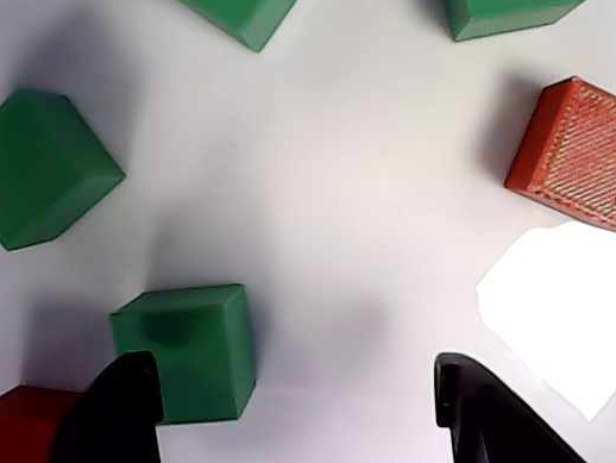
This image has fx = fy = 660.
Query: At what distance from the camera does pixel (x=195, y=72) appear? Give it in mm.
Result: 126 mm
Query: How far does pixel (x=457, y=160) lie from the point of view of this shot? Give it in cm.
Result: 12.4 cm
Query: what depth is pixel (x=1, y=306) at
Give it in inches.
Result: 5.2 in
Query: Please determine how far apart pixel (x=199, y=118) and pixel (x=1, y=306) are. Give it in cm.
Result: 6.2 cm
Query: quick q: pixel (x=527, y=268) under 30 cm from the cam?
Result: yes
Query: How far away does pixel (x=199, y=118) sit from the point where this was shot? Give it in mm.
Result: 127 mm
